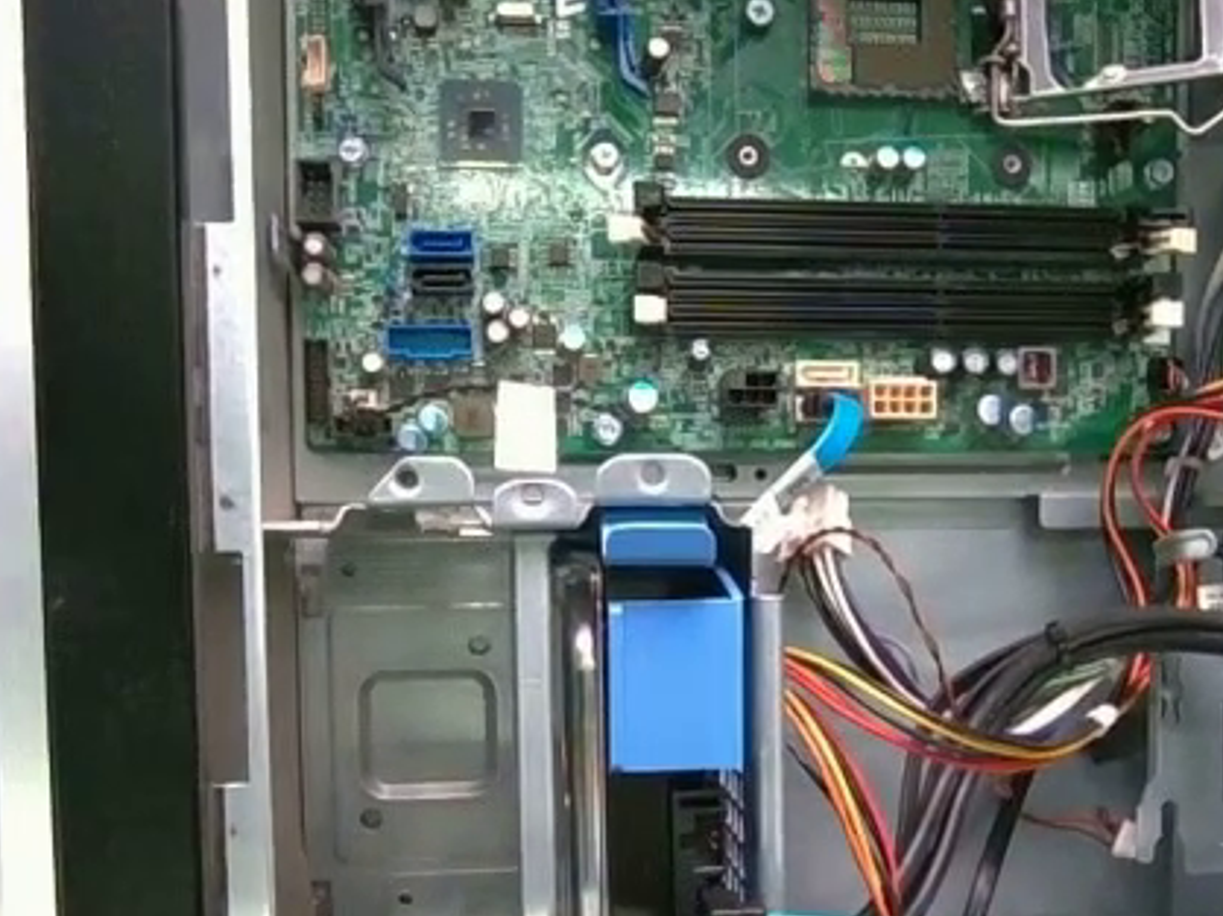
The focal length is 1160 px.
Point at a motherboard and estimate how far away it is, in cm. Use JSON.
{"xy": [648, 150], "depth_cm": 30.8}
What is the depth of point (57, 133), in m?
0.15
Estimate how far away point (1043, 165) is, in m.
0.32
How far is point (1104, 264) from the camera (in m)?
0.32
